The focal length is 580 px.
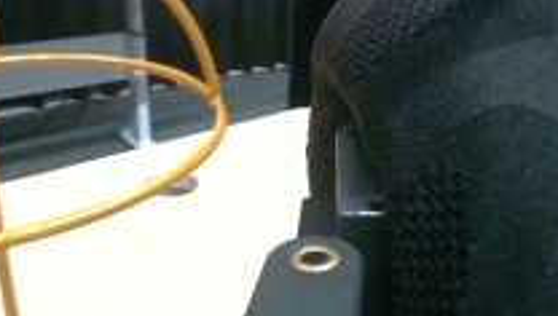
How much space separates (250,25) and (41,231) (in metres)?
2.524

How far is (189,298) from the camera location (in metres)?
0.408

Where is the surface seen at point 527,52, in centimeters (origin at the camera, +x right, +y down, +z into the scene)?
(3.3, -1.4, 7.3)

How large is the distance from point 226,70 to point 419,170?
8.513 feet

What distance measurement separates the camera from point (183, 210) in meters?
0.512

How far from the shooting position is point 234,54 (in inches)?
103.20

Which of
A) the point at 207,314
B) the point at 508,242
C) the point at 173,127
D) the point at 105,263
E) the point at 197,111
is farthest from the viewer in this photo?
the point at 197,111

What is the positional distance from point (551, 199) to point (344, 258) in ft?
0.088

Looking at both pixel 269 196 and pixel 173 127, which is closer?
pixel 269 196

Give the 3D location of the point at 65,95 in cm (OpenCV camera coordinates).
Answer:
(-80.2, -24.1, 230.2)

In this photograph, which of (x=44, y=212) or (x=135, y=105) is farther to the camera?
(x=135, y=105)

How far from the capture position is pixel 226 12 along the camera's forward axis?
2.494m

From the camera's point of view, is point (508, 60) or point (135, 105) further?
point (135, 105)

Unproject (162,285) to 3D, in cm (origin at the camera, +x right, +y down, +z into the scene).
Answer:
(-8.0, 8.9, 42.0)

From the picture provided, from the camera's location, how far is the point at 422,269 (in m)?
0.076

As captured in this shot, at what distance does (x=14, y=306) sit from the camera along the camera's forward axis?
24.9 cm

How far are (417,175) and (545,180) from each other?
0.018m

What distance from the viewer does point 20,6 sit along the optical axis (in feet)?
6.114

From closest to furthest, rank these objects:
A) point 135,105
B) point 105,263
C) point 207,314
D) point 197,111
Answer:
point 207,314, point 105,263, point 135,105, point 197,111

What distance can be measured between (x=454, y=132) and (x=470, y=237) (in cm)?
1.4

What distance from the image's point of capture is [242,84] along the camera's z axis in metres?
2.637

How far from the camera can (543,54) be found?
0.072 m

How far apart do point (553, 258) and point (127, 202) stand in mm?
128
